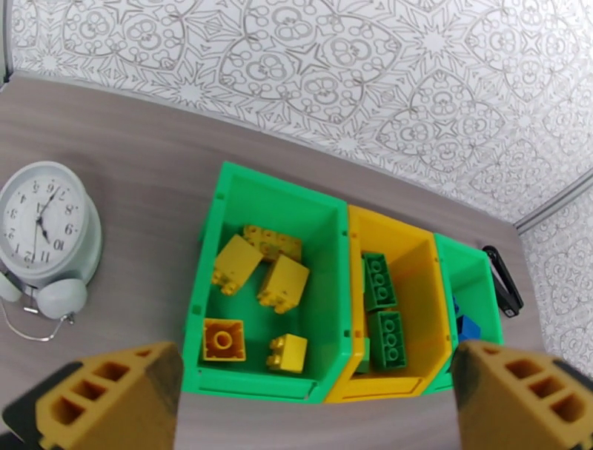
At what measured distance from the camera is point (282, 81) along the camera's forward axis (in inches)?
14.35

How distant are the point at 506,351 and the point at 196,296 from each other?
0.571 ft

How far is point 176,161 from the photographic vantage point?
31.2 cm

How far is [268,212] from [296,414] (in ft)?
0.640

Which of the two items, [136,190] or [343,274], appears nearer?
[343,274]

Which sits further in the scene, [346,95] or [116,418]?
[346,95]

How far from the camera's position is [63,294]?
0.157 m

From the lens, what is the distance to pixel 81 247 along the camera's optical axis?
18.2 centimetres

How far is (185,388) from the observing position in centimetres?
18.5

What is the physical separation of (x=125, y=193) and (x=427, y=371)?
35.1cm

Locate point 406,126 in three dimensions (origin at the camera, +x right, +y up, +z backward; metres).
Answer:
(0.144, 0.132, -0.439)

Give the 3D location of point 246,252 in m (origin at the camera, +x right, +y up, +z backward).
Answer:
(-0.056, -0.033, -0.266)

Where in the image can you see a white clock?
[44, 222]

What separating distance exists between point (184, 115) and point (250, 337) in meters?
0.270

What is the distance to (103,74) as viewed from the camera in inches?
12.11

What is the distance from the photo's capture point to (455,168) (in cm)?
52.2

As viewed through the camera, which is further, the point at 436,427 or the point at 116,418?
the point at 436,427

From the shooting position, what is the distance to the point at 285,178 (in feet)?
1.232

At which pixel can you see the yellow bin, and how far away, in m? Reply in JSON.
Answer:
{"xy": [426, 297], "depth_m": 0.308}
